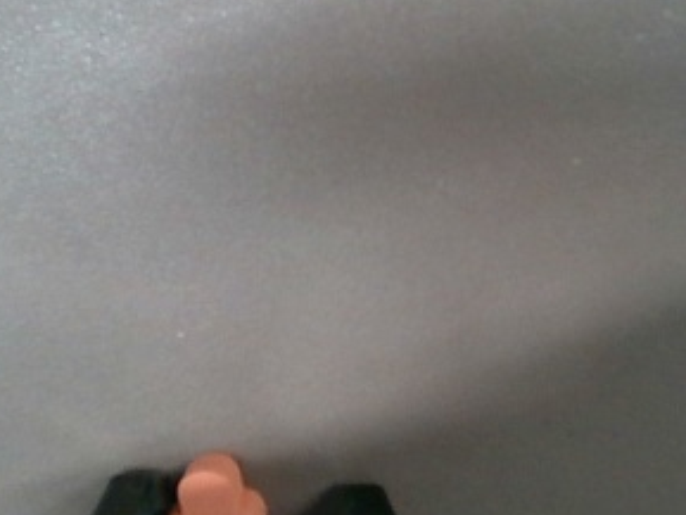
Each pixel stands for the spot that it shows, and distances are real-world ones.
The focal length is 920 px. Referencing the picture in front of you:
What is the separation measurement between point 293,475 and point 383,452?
0.051 ft

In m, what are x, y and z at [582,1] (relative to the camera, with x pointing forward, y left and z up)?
(0.138, -0.036, 0.039)

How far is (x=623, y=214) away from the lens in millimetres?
144

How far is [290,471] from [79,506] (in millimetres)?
37

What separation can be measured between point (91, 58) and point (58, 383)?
5.5 centimetres

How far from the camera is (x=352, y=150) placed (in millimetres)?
144

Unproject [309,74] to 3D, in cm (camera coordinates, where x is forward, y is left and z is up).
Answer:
(14.1, 0.5, 2.9)

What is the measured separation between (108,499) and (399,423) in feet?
0.16

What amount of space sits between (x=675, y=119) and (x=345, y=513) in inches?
3.17

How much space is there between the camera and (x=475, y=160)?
14.3 centimetres

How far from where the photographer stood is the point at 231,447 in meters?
0.15

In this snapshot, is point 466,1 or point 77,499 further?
point 77,499

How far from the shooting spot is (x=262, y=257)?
0.15 metres

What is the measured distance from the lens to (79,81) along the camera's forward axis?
0.14m

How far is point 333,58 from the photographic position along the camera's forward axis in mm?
141

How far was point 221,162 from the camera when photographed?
14.5 centimetres

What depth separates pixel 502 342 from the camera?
0.491ft

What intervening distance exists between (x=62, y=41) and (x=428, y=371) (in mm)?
79

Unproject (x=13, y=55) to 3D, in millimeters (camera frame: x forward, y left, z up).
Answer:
(143, 53, 32)
